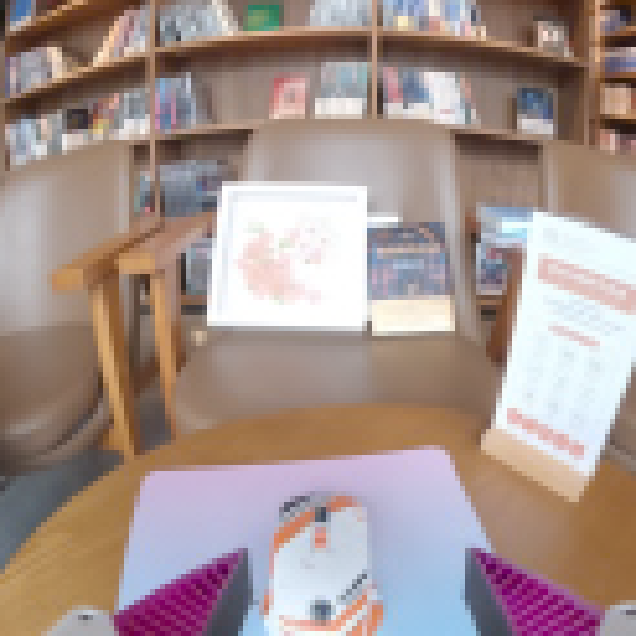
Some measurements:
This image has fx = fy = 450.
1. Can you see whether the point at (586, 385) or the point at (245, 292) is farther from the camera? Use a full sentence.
Of the point at (586, 385) and the point at (245, 292), the camera is farther from the point at (245, 292).
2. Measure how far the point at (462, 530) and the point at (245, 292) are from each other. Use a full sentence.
From the point at (462, 530) to the point at (245, 292) it is 630 mm.
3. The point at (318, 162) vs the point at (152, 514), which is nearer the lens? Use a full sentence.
Depth-wise, of the point at (318, 162) and the point at (152, 514), the nearer is the point at (152, 514).
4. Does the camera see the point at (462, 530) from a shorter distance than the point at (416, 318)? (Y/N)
Y
